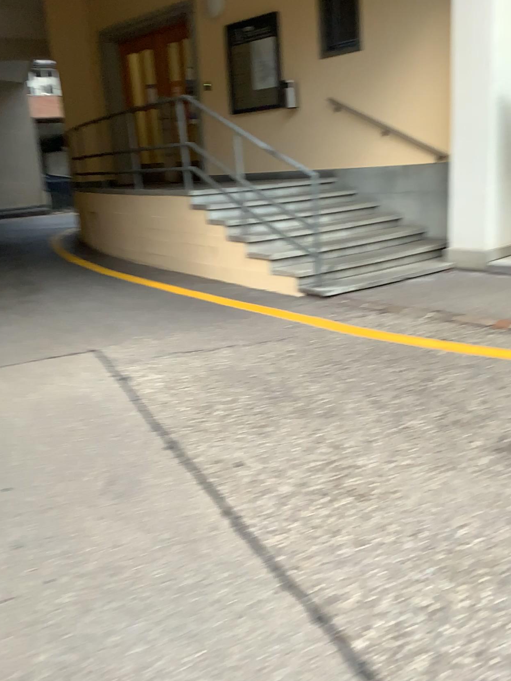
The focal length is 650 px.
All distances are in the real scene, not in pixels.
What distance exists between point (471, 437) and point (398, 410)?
1.48ft

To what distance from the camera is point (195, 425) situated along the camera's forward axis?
3.32m

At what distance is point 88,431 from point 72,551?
1.00m

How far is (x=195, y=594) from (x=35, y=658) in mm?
502

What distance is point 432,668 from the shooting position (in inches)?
70.1

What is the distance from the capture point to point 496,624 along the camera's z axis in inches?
75.5

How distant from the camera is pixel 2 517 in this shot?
262 centimetres

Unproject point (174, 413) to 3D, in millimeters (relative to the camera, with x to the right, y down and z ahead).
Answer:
(-433, 387, 3472)

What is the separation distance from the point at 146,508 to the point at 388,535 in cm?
96

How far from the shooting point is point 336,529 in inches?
95.1

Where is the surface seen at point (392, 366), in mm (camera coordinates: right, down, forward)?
(847, 166, 4016)

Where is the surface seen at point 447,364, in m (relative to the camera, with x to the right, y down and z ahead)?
(1.19, 0.15, 4.01)

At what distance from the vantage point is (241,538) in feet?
7.85

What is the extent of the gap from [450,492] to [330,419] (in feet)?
2.80

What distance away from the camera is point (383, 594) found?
6.79 ft

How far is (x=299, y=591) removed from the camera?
2.11m

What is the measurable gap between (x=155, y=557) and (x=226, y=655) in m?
0.54

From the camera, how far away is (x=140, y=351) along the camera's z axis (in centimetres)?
441
